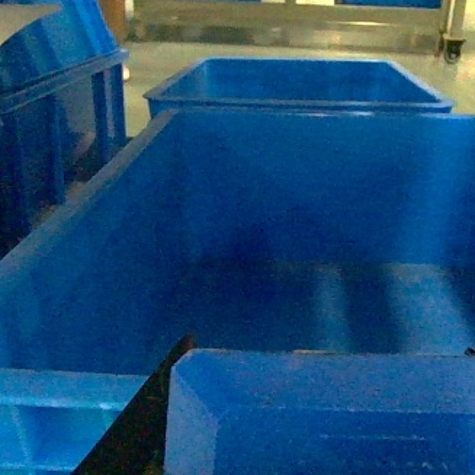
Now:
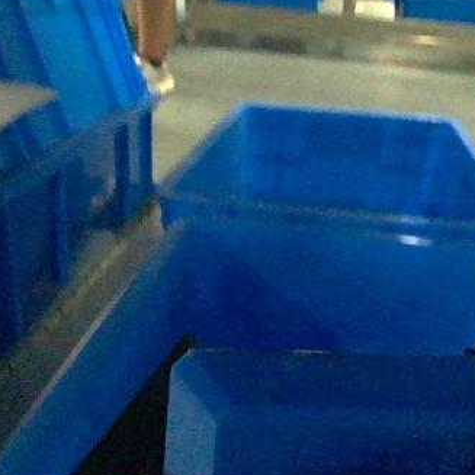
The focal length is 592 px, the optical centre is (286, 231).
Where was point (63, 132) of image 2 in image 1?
[54, 67]
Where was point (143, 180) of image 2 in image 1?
[117, 135]
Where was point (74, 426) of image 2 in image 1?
[121, 195]
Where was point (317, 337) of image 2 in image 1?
[288, 205]
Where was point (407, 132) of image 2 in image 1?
[351, 74]
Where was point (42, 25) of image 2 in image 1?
out of view
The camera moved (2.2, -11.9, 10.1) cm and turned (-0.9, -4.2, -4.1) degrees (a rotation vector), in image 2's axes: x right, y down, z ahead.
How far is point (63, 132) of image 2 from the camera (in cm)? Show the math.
In image 1: (54, 67)
Lens distortion: small
Without the rotation = (54, 67) rotated by (0.9, 4.2, 4.1) degrees = (114, 47)
Disparity in y = 47 - 132 = -85 px
Pixels from centre = 47 - 231 = -184 px
Depth = (focal length · move down - pixels from centre · move ahead) / disparity = (592 · (-11.9) - (-184) · 10.1) / (-85) = (-7044.8 - (-1858.4)) / (-85) = -5186.4 / (-85) = 61.0 cm
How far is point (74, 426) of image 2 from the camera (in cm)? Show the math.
In image 1: (121, 195)
Lens distortion: small
Without the rotation = (121, 195) rotated by (0.9, 4.2, 4.1) degrees = (170, 176)
Disparity in y = 176 - 426 = -250 px
Pixels from centre = 176 - 231 = -55 px
Depth = (focal length · move down - pixels from centre · move ahead) / disparity = (592 · (-11.9) - (-55) · 10.1) / (-250) = (-7044.8 - (-555.5)) / (-250) = -6489.3 / (-250) = 26.0 cm
